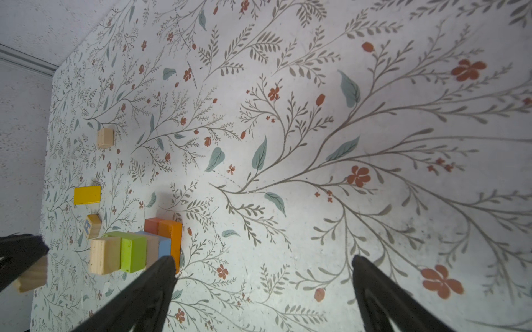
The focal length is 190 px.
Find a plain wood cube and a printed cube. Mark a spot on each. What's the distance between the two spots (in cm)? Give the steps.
Plain wood cube: at (106, 134), depth ≈ 33.8 cm
Printed cube: at (93, 223), depth ≈ 33.1 cm
Offset in the image plane ≈ 15.0 cm
Depth offset = 33.8 - 33.1 = 0.7 cm
Straight-line distance = √(offset in the image plane² + depth offset²) = √(15.0² + 0.7²) = 15.0 cm
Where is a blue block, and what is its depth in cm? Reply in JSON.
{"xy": [165, 241], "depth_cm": 21.5}
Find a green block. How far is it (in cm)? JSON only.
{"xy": [132, 241], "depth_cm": 18.4}
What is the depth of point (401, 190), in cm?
13.0
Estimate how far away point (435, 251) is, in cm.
11.9
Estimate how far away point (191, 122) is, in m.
0.24
